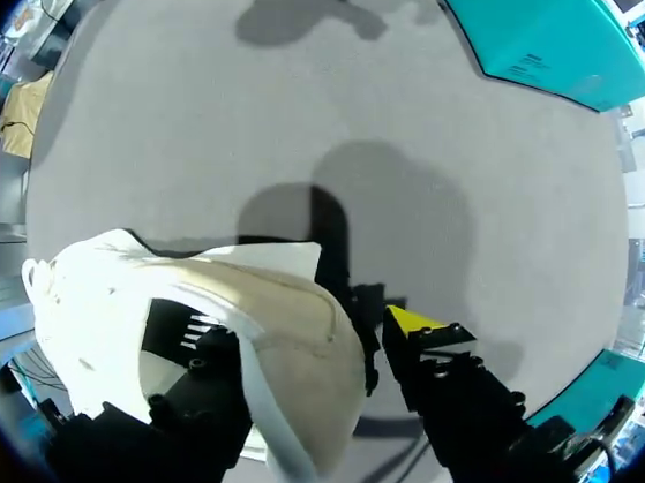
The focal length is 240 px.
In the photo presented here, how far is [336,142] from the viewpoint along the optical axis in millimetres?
149

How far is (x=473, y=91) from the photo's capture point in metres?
0.146

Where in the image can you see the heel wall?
(309, 337)

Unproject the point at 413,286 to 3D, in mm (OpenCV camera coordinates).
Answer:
(61, 31, 155)

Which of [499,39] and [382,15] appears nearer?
[499,39]

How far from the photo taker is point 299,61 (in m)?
0.145

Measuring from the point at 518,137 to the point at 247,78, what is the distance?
231 mm

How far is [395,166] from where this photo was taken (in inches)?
5.92

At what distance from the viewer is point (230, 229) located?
0.500 ft

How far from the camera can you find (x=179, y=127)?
0.148 m

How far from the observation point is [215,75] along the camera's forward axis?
14.5 cm

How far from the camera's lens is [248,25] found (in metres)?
0.142

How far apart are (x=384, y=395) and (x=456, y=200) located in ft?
0.518

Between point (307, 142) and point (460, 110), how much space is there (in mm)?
123

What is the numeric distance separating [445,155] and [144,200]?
227 millimetres

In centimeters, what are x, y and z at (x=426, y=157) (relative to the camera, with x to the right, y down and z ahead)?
(7.1, -5.7, 15.0)
